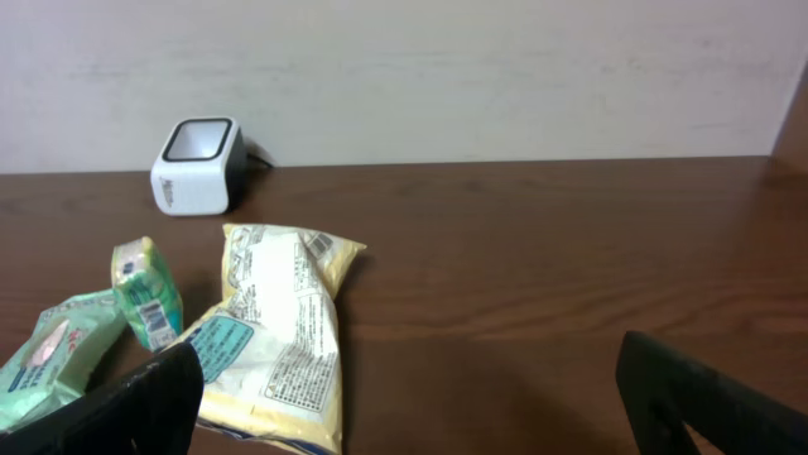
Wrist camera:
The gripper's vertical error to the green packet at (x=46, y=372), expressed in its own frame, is 12.5 cm down.
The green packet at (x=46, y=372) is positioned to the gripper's left.
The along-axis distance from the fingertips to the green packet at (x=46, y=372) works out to 12.7 cm.
